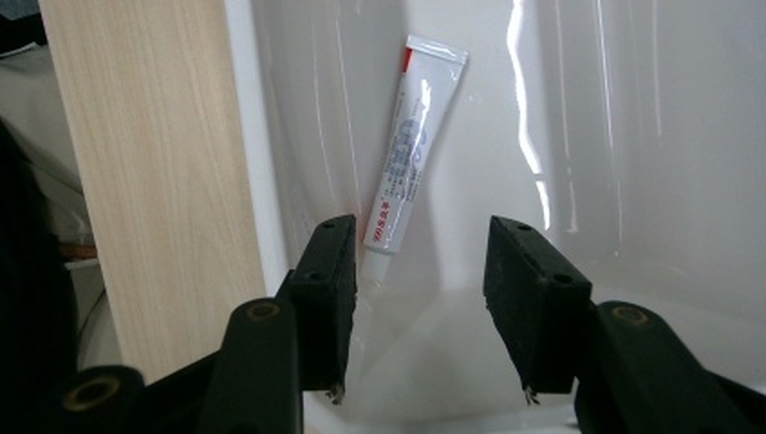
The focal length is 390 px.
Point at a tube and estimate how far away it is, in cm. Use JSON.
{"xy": [409, 150], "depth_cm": 22.7}
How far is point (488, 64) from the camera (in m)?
0.227
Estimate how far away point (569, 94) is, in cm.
22.8
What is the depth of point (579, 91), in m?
0.228
